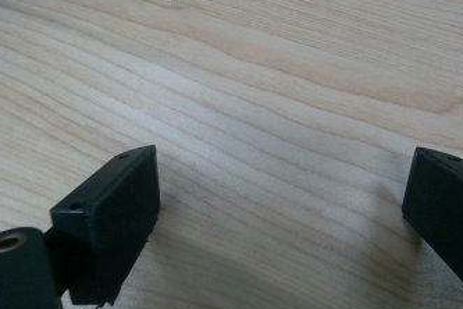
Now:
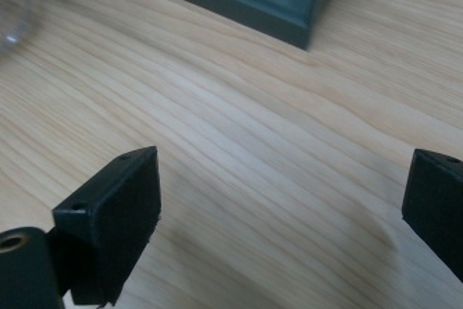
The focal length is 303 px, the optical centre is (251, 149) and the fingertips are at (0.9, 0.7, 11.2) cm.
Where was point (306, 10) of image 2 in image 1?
out of view
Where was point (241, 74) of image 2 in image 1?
[104, 25]
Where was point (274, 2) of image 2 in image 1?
out of view
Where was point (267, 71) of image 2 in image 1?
[131, 19]
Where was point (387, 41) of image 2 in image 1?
out of view
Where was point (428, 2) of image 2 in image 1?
out of view
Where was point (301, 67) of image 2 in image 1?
[165, 12]
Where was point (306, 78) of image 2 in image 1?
[170, 21]
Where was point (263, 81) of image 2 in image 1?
[127, 29]
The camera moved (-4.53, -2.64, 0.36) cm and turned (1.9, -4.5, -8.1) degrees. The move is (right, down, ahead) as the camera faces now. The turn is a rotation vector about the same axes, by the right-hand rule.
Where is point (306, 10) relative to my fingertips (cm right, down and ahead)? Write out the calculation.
Match in image 1: out of view, so can't triangulate
Estimated depth ≈ 14.8 cm
Right of the camera = (x - centre x) × depth / focal length = (306 - 251) × 14.8 / 303 = 2.7 cm
Down from the camera = (y - centre y) × depth / focal length = (10 - 149) × 14.8 / 303 = -6.8 cm
From the fingertips = (right, down, depth) - fingertips = (2.7, -6.8, 14.8) - (0.9, 0.7, 11.2) = (1.8, -7.5, 3.6) cm
Between the fingers? no
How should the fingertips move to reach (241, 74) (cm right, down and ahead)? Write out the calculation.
Match in image 1: (104, 25)
Lens distortion: small
Without the rotation = (104, 25) rotated by (-1.9, 4.5, 8.1) degrees = (151, 23)
Parallax in x = 151 - 241 = -90 px
Pixels from centre = 151 - 251 = -100 px
Depth = (focal length × move right - pixels from centre × move ahead) / parallax = (303 × (-4.53) - (-100) × 0.36) / (-90) = (-1372.59 - (-36)) / (-90) = -1336.59 / (-90) = 14.9 cm
Right of the camera = (x - centre x) × depth / focal length = (241 - 251) × 14.9 / 303 = -0.5 cm
Down from the camera = (y - centre y) × depth / focal length = (74 - 149) × 14.9 / 303 = -3.7 cm
From the fingertips = (right, down, depth) - fingertips = (-0.5, -3.7, 14.9) - (0.9, 0.7, 11.2) = (-1.4, -4.4, 3.7) cm
Between the fingers? no
